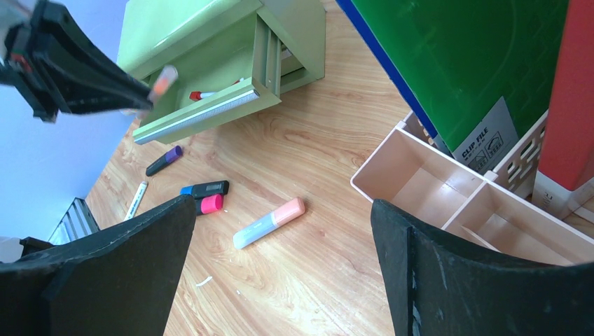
the drawer seen at (238, 55) fingertip range ... 36.3 cm
the beige organiser seen at (468, 203) left-right offset from the fingertips ... right 12.6 cm
forward gripper travel left to the beige organiser seen at (468, 203) ... 3.1 cm
